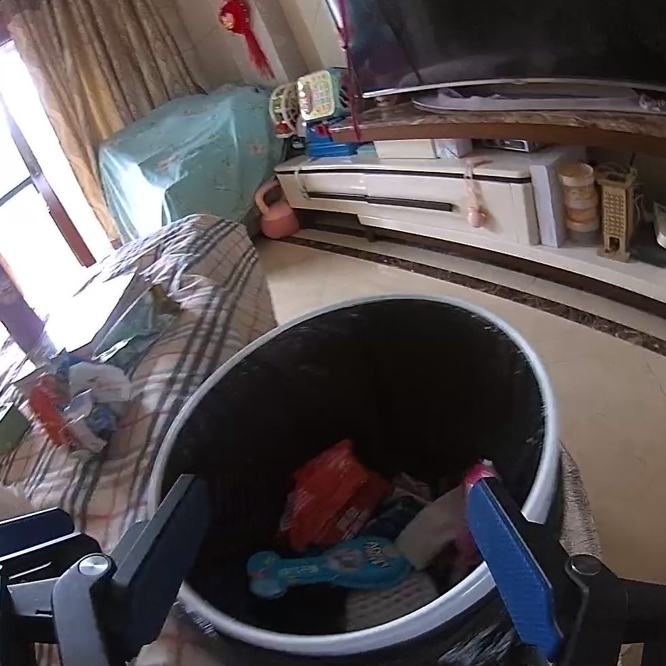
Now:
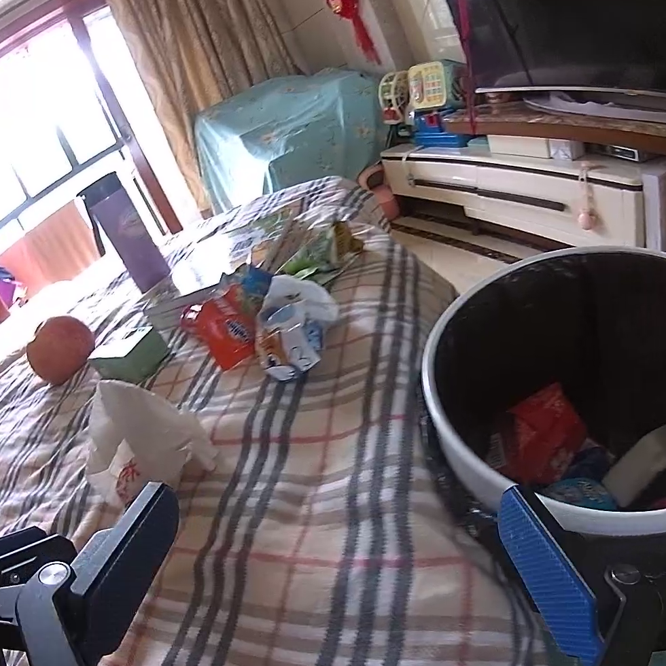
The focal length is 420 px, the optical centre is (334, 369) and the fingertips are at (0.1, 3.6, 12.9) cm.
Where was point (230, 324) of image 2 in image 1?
[55, 405]
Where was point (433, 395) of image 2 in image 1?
[163, 487]
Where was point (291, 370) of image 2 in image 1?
[88, 453]
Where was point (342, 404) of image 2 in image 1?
[121, 485]
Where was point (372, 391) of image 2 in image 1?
[137, 475]
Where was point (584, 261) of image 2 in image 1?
[355, 315]
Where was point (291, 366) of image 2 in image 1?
[87, 450]
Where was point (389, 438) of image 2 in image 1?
[134, 525]
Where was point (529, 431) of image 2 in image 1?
[307, 496]
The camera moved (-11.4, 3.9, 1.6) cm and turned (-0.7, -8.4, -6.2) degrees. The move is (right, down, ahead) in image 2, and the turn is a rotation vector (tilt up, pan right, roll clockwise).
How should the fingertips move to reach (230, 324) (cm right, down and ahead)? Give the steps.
Match in image 1: (55, 405)
Lens distortion: too large to triangulate
Estimated depth ≈ 31.9 cm
Right of the camera ≈ -8.2 cm
Down from the camera ≈ -3.5 cm
Offset = (right, down, depth) - fingertips = (-8.2, -3.5, 31.9) - (0.1, 3.6, 12.9) = (-8.3, -7.1, 19.0) cm
Between the fingers? no
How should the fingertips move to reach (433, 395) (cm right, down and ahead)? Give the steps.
Match in image 1: (163, 487)
Lens distortion: too large to triangulate
Estimated depth ≈ 19.1 cm
Right of the camera = (x - centre x) × depth / focal length = (433 - 334) × 19.1 / 420 = 4.5 cm
Down from the camera = (y - centre y) × depth / focal length = (395 - 369) × 19.1 / 420 = 1.2 cm
Offset = (right, down, depth) - fingertips = (4.5, 1.2, 19.1) - (0.1, 3.6, 12.9) = (4.4, -2.4, 6.2) cm
Between the fingers? no
